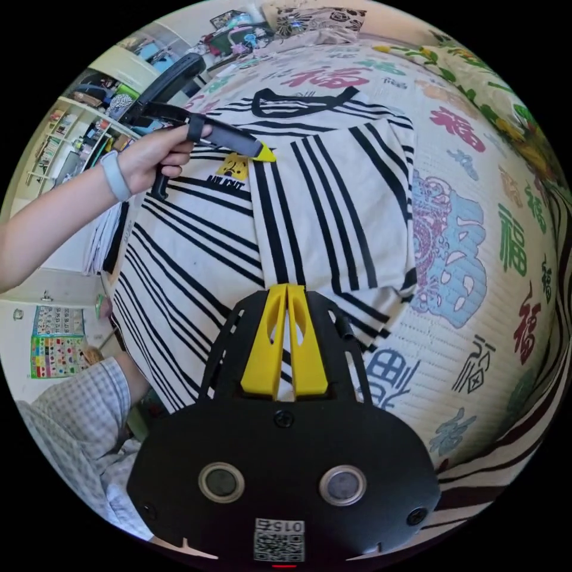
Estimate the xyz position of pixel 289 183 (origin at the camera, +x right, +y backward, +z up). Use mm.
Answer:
(1, -185, 137)

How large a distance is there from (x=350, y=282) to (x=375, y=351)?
7.7 cm

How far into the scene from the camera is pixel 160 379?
0.250 meters

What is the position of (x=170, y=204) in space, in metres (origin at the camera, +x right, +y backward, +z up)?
(-0.232, -0.256, 0.175)

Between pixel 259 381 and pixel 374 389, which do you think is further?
pixel 374 389

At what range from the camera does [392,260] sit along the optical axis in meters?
0.145

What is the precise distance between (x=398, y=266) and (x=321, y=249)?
0.269 ft

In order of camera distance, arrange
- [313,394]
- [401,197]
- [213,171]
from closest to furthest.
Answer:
[313,394] < [401,197] < [213,171]

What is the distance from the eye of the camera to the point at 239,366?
0.218 feet

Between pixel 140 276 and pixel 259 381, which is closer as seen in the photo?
pixel 259 381

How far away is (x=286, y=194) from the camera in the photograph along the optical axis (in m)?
0.185

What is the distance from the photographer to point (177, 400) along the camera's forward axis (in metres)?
0.236

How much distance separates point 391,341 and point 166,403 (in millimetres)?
409

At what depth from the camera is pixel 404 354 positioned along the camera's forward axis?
143mm

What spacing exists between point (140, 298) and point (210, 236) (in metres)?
0.241

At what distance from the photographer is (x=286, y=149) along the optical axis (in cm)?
19.0

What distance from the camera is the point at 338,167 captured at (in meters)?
0.168

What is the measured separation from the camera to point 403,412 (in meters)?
0.138

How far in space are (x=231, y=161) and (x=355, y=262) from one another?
0.248 m

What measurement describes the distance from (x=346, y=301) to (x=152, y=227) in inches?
15.65

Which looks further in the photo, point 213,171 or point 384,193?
point 213,171

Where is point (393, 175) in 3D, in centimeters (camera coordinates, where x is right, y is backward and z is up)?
(12.2, -14.2, 13.5)

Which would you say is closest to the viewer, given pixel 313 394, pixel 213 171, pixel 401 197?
pixel 313 394
